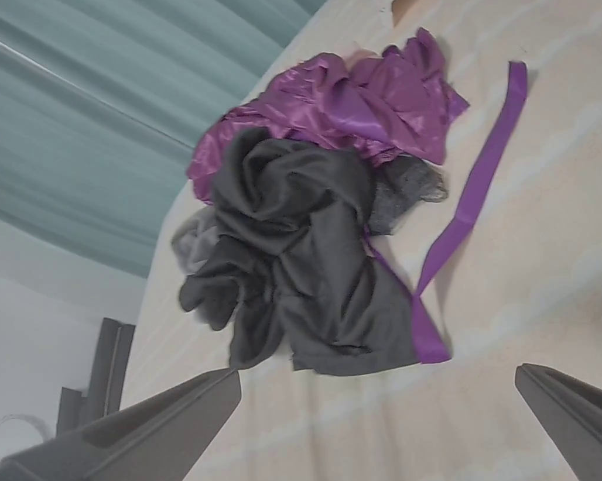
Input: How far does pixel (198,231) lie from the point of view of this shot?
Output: Roughly 0.407m
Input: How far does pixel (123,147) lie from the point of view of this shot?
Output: Roughly 1.694m
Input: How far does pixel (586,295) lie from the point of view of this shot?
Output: Roughly 0.111m
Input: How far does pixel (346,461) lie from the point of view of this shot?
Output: Roughly 0.203m
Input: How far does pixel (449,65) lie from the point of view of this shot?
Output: Roughly 0.255m
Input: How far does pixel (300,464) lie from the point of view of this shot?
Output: Roughly 0.241m
